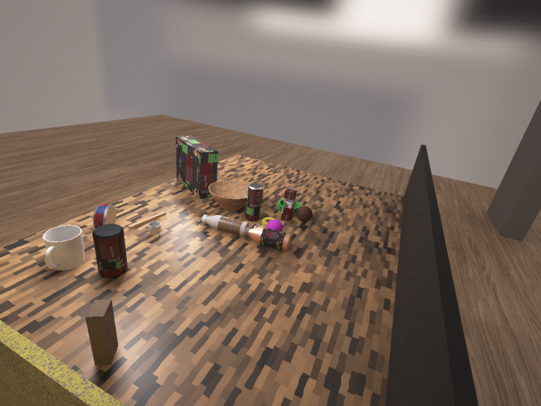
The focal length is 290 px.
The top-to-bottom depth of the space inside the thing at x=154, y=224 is 0.025 meters.
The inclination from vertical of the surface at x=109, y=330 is 0 degrees.
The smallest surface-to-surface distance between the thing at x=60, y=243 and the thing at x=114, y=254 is 0.053 meters.
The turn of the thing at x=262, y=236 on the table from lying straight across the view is 17 degrees.
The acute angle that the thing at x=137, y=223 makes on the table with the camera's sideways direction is 58 degrees.
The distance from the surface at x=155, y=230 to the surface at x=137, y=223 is 0.086 meters.
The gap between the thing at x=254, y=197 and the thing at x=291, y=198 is 0.082 meters.
